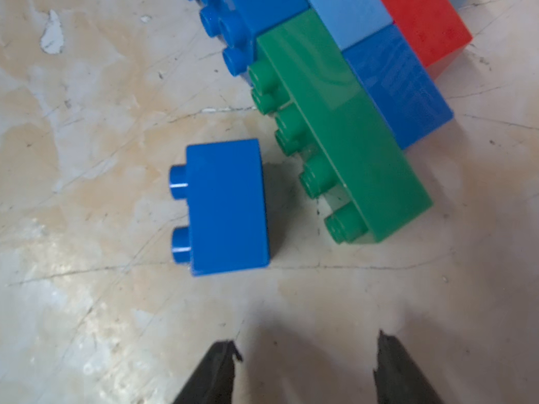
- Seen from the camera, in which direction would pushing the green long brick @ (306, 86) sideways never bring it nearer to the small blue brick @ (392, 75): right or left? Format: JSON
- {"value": "left"}
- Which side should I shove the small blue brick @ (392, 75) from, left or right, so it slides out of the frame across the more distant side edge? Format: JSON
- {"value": "right"}
